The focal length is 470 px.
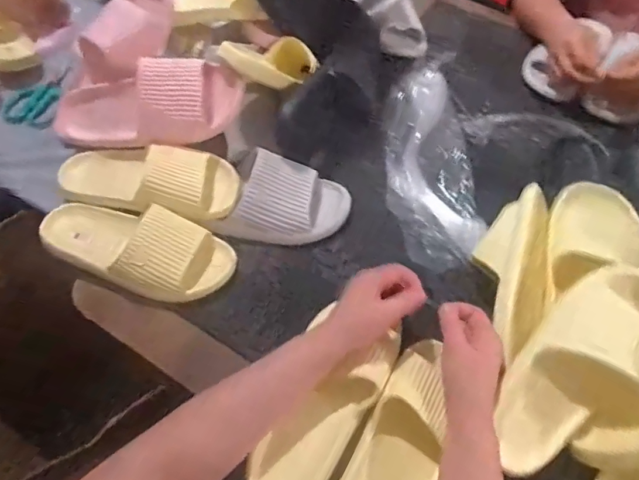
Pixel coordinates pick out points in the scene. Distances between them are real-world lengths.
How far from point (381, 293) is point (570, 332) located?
20.8 cm

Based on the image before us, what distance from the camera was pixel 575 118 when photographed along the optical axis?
0.88 meters

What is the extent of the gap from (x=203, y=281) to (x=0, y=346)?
270mm

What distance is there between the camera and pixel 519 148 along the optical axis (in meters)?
0.79

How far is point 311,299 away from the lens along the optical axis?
621mm

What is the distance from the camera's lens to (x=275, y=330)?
59.7cm

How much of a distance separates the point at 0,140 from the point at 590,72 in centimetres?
96.5

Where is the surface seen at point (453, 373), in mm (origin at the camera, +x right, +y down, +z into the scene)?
(140, 140, 494)

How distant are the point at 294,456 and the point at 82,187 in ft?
1.45

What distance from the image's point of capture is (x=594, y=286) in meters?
0.51

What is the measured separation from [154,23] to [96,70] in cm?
10.7

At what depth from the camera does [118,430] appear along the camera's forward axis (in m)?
0.54

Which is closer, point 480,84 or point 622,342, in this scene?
point 622,342

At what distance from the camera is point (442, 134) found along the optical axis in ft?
2.51

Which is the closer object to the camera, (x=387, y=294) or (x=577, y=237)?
(x=387, y=294)

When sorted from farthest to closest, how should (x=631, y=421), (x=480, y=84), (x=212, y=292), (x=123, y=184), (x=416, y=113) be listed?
(x=480, y=84)
(x=416, y=113)
(x=123, y=184)
(x=212, y=292)
(x=631, y=421)

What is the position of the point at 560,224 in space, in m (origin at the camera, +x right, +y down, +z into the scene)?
(0.314, -0.020, 0.617)

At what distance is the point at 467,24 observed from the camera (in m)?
0.95

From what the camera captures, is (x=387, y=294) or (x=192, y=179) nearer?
(x=387, y=294)

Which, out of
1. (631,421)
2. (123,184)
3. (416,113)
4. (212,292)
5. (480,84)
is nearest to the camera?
(631,421)

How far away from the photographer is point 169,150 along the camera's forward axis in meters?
0.60

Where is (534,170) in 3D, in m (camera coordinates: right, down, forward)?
(0.352, -0.115, 0.775)

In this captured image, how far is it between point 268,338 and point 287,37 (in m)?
0.46
